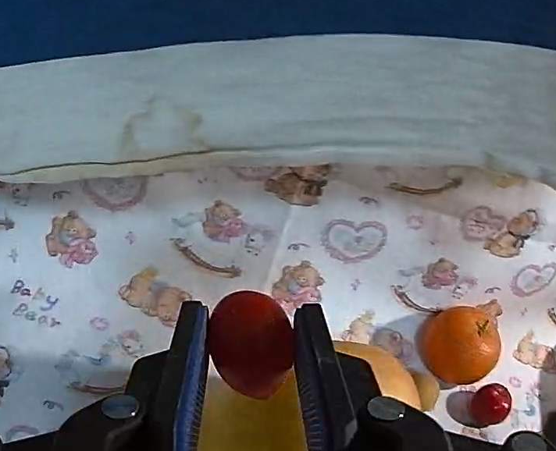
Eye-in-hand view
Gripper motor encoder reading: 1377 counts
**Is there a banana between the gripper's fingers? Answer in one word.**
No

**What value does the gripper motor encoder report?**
The gripper motor encoder reports 1377 counts.

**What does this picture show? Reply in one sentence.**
A gripper with dark fingers holds a shiny red, rounded object above a teddy-bear-print cloth with an orange and other fruit-like items on it.

**Tell me how far it is between the point at column 106, row 420 and the point at column 418, row 353. [meters] Round it. Format: JSON**
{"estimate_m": 0.25}

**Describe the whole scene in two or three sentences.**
Two dark gripper fingers hold a smooth red object over a white cloth printed with teddy bears and hearts. A yellow item and a pale orange-yellow rounded item are below and behind the gripper, with an orange and a small red round object to the right. A plain pale fabric with a faint stain runs across the upper part of the view, with a dark blue strip above it.

